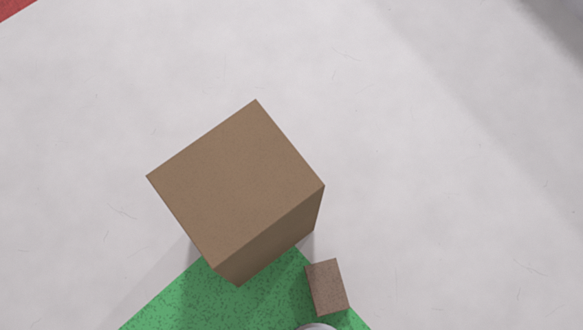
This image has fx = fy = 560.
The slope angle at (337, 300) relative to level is 0°.
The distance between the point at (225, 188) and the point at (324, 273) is 24.5 cm.
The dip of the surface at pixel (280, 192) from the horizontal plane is 0°.
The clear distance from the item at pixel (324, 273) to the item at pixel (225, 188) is 2.9 cm.
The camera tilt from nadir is 16°.
